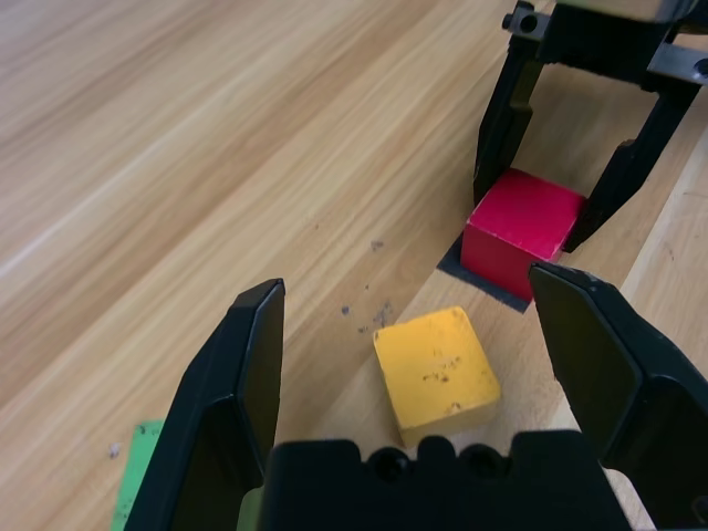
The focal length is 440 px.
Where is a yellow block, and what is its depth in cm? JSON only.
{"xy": [435, 374], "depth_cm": 16.2}
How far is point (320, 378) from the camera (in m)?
0.21
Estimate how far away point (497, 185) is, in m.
0.21
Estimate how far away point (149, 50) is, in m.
0.37
